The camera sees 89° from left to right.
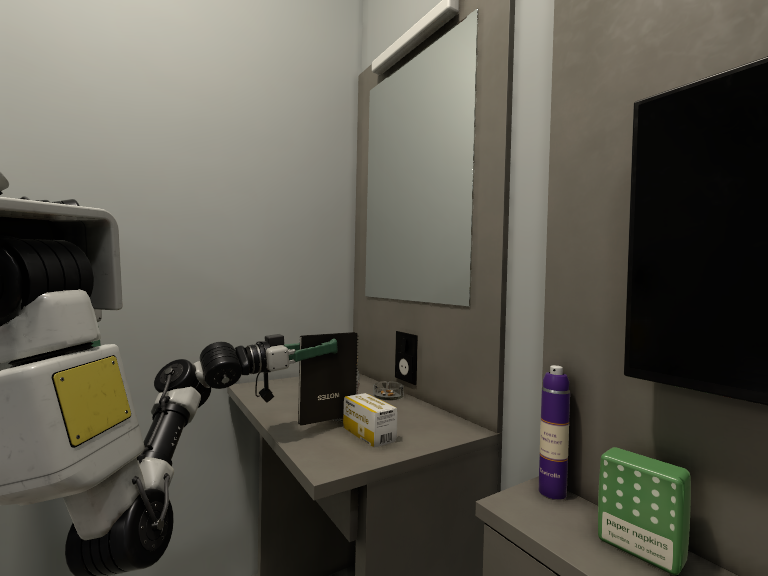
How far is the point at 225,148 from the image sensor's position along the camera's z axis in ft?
4.292

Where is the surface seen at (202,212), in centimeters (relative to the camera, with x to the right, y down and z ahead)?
(-59.0, -24.5, 127.7)

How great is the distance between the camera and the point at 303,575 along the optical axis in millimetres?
1457

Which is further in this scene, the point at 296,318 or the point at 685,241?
the point at 296,318

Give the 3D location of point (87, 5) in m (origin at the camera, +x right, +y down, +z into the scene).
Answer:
(-0.831, -0.792, 1.101)

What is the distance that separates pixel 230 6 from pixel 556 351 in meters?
1.457

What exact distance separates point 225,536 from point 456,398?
0.963 m

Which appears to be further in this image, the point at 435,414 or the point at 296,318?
the point at 296,318

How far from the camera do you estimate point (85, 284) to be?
55.1 cm

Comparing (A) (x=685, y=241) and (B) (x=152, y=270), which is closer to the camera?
(A) (x=685, y=241)

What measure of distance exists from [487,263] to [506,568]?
2.055 ft

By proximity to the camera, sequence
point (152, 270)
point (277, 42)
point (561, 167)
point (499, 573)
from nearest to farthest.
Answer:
point (499, 573) → point (561, 167) → point (152, 270) → point (277, 42)

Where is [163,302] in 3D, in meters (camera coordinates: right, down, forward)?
(-0.687, 0.045, 1.225)

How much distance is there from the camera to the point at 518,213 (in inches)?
36.60

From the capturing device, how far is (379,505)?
0.774 meters

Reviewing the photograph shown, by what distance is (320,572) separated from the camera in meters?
1.495

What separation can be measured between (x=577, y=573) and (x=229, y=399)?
3.669ft

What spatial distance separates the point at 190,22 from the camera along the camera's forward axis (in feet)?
4.071

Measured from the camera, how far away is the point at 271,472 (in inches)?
54.33

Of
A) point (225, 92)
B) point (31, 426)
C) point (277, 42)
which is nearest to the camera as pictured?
point (31, 426)

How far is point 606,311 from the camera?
2.344 feet

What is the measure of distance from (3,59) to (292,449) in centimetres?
123.3

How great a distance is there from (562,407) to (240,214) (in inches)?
44.38
